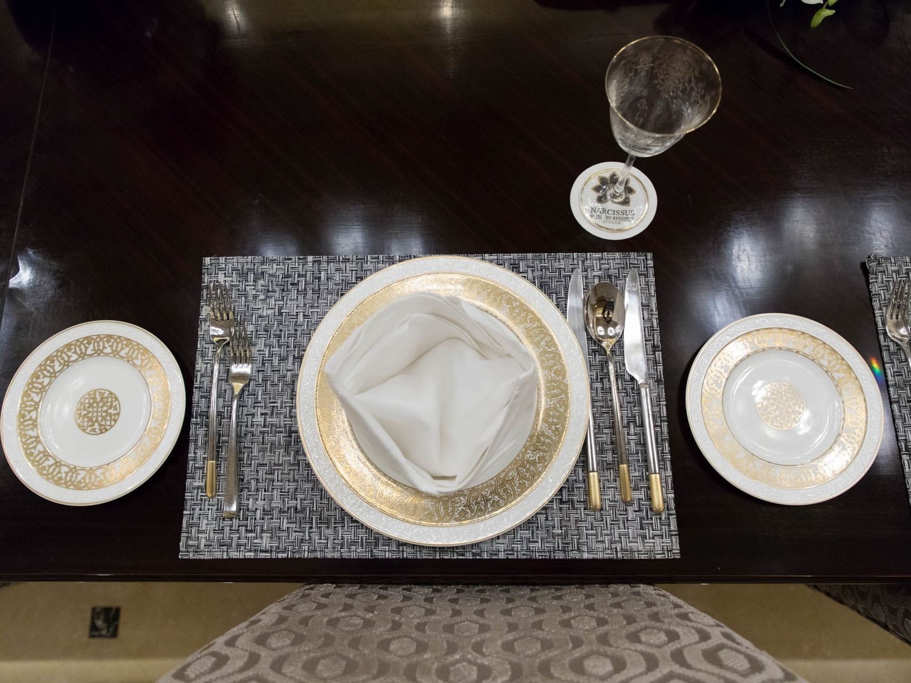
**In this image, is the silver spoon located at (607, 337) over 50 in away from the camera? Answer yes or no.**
No.

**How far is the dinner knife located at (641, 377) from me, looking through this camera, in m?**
0.657 m.

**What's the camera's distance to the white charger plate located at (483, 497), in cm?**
61.2 cm.

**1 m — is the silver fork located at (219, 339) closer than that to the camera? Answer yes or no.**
Yes.

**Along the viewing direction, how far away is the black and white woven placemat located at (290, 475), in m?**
0.648 m.

